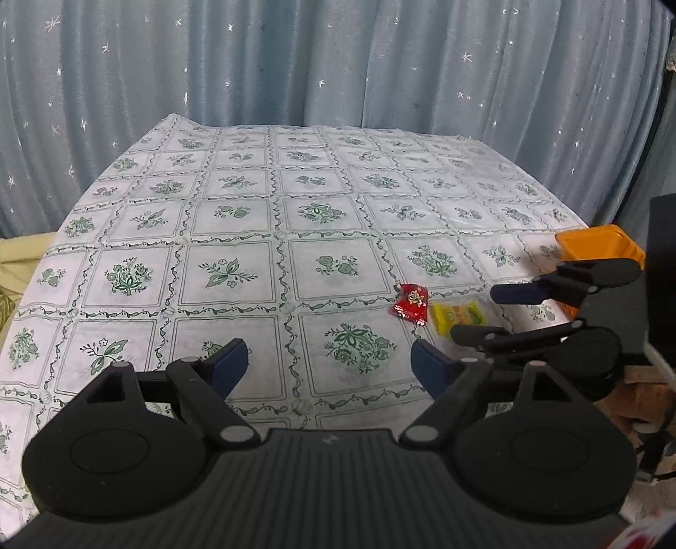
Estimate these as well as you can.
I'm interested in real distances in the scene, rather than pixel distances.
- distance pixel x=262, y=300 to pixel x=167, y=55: 0.597 m
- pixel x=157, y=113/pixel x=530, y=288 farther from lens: Pixel x=157, y=113
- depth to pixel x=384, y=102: 0.673 m
